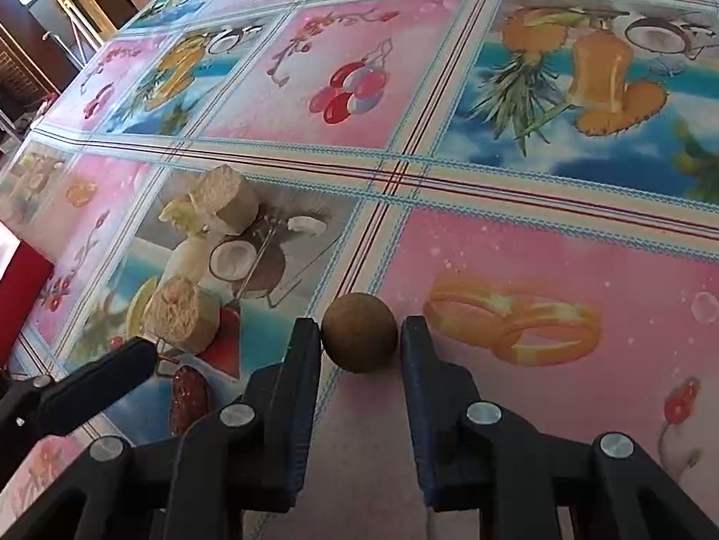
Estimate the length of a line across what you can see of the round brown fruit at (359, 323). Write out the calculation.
True span ≈ 2.4 cm
Edge pixels: (359, 291), (359, 374)
Span in pixels = 374 - 291 = 83 px
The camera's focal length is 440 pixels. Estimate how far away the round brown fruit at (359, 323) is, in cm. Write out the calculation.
Depth = focal length * true span / span in pixels = 440 * 2.4 / 83 = 12.7 cm
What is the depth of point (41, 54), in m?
2.693
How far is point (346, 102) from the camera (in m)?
0.202
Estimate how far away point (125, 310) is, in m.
0.181
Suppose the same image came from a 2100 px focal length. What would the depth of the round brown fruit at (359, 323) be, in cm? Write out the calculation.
Depth = focal length * true span / span in pixels = 2100 * 2.4 / 83 = 60.7 cm
